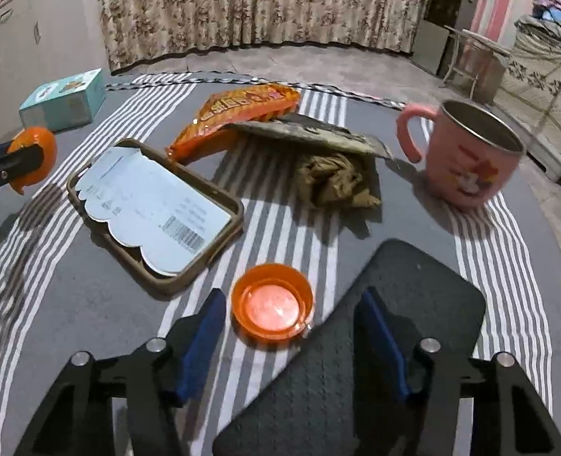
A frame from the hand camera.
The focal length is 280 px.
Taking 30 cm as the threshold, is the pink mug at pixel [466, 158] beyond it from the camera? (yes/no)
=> no
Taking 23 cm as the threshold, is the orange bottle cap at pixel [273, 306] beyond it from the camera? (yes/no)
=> no
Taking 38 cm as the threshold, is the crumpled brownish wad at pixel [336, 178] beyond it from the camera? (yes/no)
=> no
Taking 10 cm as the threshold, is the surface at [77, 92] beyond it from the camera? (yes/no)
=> yes
